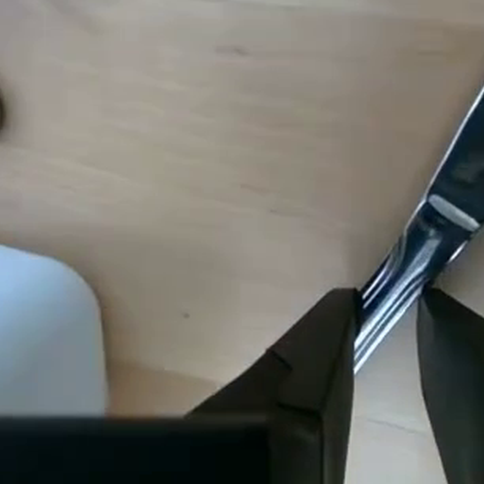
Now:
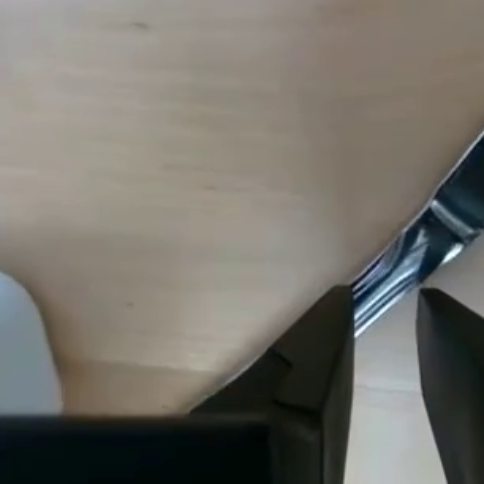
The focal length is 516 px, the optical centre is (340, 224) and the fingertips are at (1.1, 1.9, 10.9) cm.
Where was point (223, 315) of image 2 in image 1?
[259, 334]
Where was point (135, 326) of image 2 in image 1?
[184, 336]
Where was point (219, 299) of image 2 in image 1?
[256, 319]
